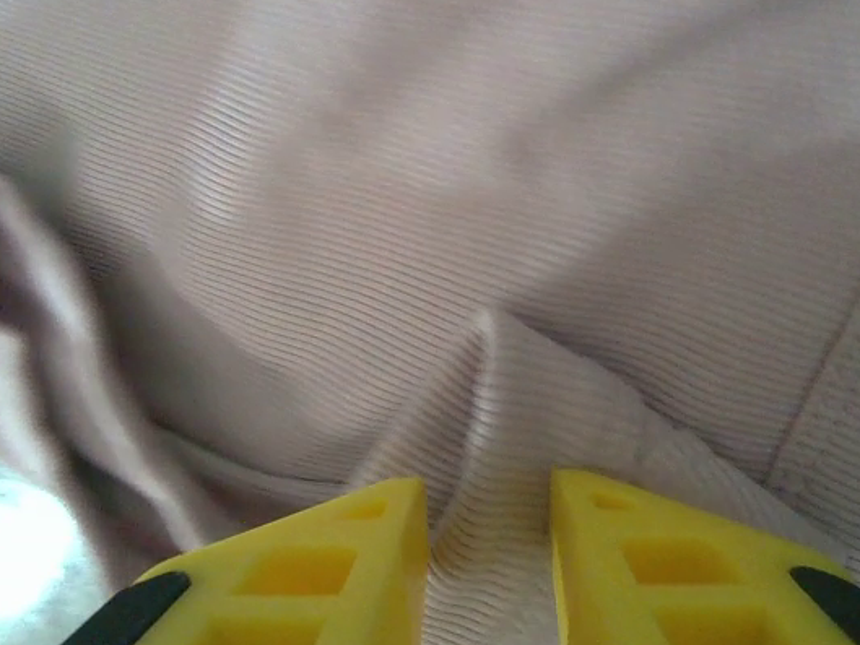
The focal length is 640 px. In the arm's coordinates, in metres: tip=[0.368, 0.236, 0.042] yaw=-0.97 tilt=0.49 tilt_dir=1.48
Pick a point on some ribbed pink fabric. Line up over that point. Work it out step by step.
Ribbed pink fabric: pixel (473, 182)
Spot straight below the gripper: (492, 499)
Offset right in the image ≈ -0.011 m
Offset up in the image ≈ 0.046 m
Image right, in the arm's axes = (cos(yaw), sin(yaw)) = (cos(-0.97), sin(-0.97)) = (0.565, -0.825)
Image up, in the arm's axes = (-sin(yaw), cos(yaw)) = (0.825, 0.565)
Move = offset right × image right + offset up × image up = -0.011 × (0.565, -0.825) + 0.046 × (0.825, 0.565) = (0.032, 0.035) m
New position = tip + move = (0.368, 0.236) + (0.032, 0.035) = (0.400, 0.271) m
Distance to move = √(0.032² + 0.035²) = 0.047 m
Lined up before the move (within 0.02 m)? 0.047 ≥ 0.02, so no
